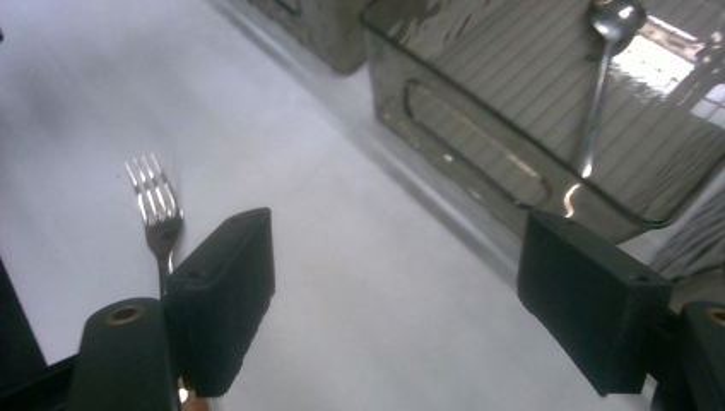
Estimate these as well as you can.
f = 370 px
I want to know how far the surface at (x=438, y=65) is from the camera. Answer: approx. 25.1 centimetres
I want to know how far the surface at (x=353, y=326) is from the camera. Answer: approx. 19.5 centimetres
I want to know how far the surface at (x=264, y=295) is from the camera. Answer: approx. 9.1 centimetres
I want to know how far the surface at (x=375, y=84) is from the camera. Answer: approx. 20.8 centimetres
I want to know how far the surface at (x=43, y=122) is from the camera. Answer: approx. 26.7 centimetres
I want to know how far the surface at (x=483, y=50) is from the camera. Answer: approx. 25.3 centimetres
